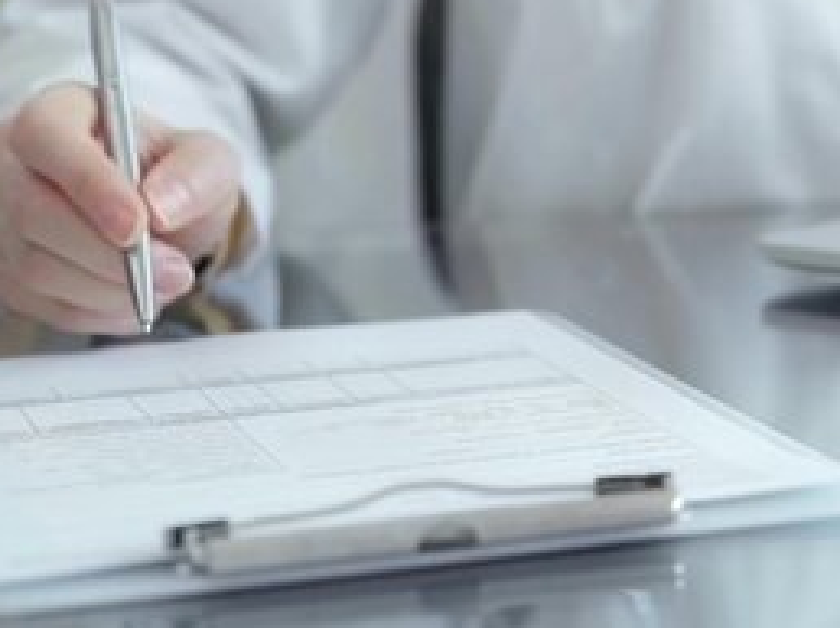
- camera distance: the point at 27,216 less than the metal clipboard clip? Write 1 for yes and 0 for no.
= 0
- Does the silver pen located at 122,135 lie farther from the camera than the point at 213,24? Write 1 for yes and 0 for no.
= 0
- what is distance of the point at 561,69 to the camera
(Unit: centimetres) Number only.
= 181
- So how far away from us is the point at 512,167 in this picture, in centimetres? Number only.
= 182
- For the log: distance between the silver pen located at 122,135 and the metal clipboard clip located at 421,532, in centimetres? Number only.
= 33
